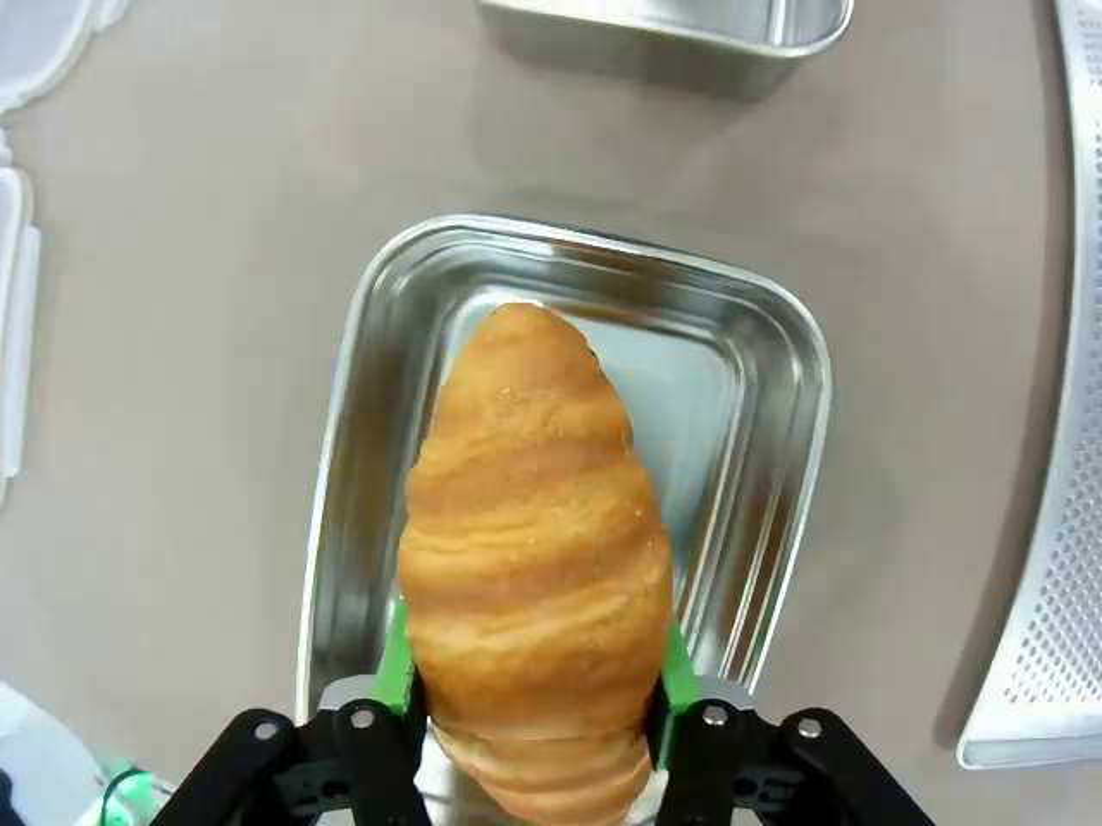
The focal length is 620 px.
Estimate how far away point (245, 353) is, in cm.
21.8
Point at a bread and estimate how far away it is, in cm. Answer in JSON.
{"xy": [536, 551], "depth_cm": 10.5}
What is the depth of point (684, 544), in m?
0.207
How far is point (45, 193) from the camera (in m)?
0.219
